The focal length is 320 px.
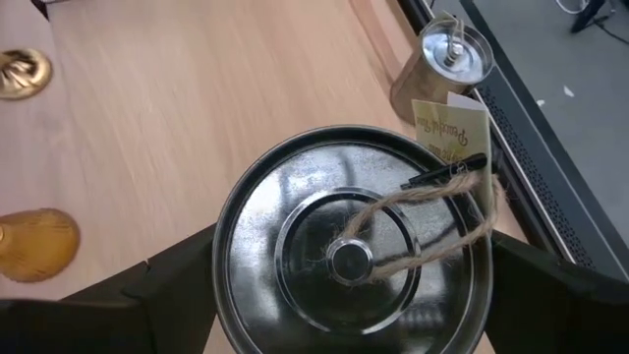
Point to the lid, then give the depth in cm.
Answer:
(354, 256), 8.4 cm

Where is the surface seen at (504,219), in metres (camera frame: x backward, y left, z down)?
(-0.362, -0.221, 0.047)

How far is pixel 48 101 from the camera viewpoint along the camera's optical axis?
347 mm

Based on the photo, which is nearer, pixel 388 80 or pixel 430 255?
pixel 430 255

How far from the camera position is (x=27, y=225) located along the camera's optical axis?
0.27 metres

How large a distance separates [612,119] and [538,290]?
197.9 centimetres

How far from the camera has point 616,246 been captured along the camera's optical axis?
1.28 m

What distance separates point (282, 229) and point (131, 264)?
0.13 metres

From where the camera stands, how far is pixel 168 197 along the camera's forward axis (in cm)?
18.8

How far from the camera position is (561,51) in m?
1.57

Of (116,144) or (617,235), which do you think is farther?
(617,235)

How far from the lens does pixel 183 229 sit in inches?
7.20

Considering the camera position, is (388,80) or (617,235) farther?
(617,235)

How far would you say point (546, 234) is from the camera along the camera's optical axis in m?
0.35

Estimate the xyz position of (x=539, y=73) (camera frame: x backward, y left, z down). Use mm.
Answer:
(-1519, -1095, -509)

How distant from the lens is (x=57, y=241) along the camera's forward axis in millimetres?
291

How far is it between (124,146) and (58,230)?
17.1 centimetres
